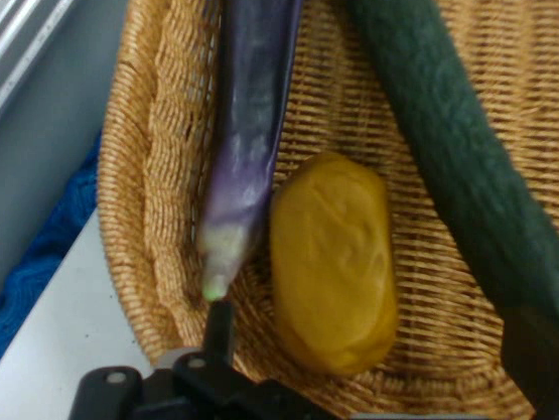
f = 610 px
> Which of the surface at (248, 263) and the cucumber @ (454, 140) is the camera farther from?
The more distant is the surface at (248, 263).
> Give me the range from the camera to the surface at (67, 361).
Approximately 29.2 centimetres.
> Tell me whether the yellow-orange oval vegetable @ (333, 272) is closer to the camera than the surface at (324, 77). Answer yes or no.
Yes.
